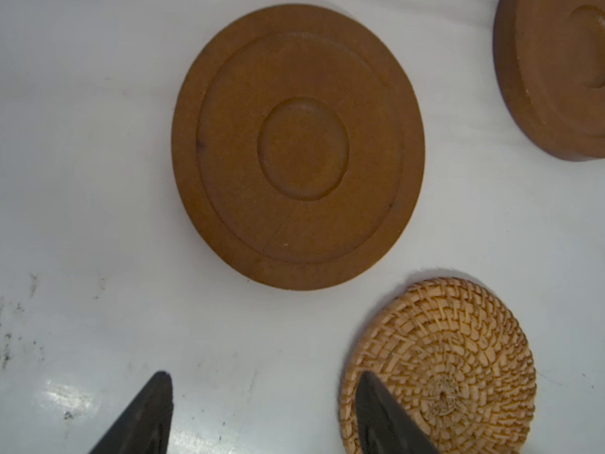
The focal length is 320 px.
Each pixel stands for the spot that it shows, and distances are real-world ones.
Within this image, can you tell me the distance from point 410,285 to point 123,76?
0.504 ft

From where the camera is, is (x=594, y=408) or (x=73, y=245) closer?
(x=73, y=245)

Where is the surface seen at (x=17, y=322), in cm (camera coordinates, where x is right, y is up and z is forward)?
(-10.6, -3.3, 10.8)

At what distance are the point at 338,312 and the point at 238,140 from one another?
86 mm

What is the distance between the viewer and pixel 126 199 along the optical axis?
11.8 cm

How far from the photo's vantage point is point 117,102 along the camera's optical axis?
115mm

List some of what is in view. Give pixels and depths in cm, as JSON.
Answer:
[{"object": "rattan round", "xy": [448, 377], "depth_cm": 16.8}]

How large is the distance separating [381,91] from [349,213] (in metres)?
0.053

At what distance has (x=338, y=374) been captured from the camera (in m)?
0.153

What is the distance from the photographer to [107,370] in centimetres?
11.9

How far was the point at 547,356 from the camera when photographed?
19.4 cm

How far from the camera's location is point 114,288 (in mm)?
118

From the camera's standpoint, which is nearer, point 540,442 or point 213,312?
point 213,312

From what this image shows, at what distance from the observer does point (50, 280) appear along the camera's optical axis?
0.362 ft

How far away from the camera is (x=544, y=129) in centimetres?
17.2

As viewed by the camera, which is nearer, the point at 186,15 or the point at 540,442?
the point at 186,15

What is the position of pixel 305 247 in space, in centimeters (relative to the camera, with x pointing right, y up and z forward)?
(0.0, -0.8, 13.8)

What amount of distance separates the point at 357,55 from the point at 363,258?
8.3 centimetres
